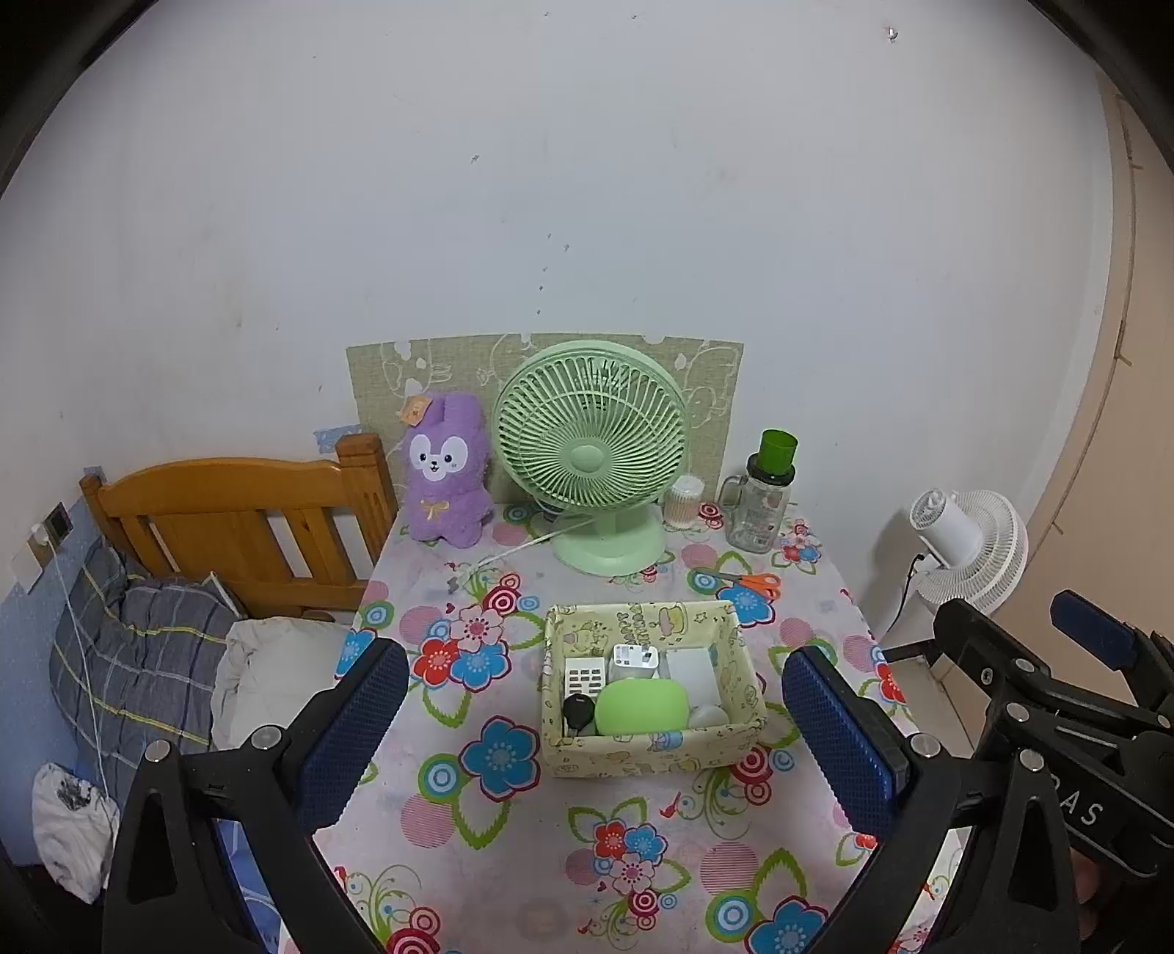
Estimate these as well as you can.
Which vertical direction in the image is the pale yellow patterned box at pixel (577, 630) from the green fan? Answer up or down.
Down.

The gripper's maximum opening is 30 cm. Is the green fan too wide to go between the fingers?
No.

